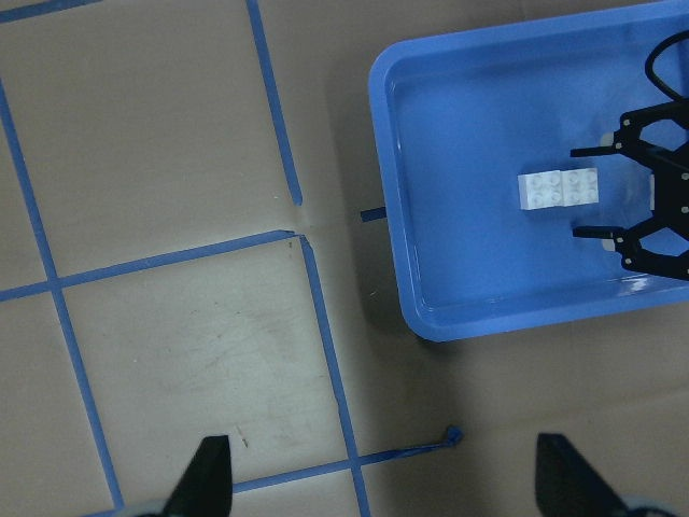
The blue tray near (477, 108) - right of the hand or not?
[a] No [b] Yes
b
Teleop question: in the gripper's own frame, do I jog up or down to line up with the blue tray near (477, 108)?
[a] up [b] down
a
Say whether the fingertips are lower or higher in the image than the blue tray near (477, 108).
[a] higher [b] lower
b
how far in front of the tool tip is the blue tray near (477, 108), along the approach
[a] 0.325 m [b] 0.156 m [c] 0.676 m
a
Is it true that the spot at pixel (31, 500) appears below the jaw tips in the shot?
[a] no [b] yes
b
